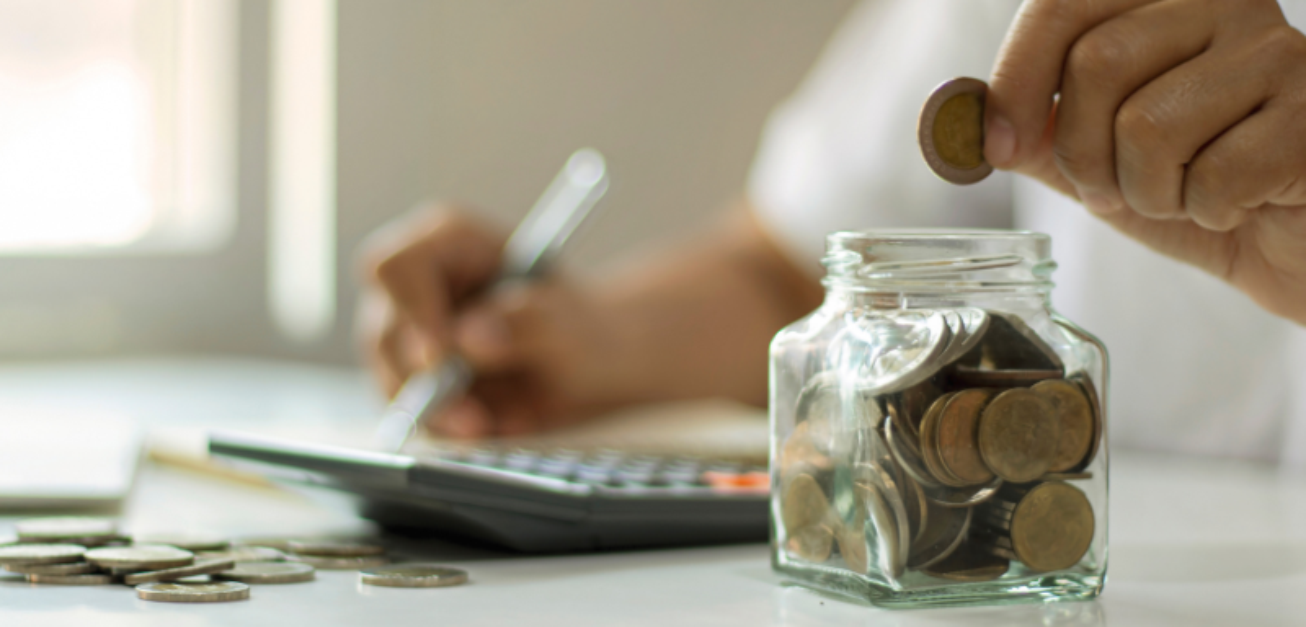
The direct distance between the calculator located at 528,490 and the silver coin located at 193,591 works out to four inches.
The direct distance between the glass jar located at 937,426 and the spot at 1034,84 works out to four inches.
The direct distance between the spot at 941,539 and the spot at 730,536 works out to five inches.
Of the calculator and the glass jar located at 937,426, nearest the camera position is the glass jar.
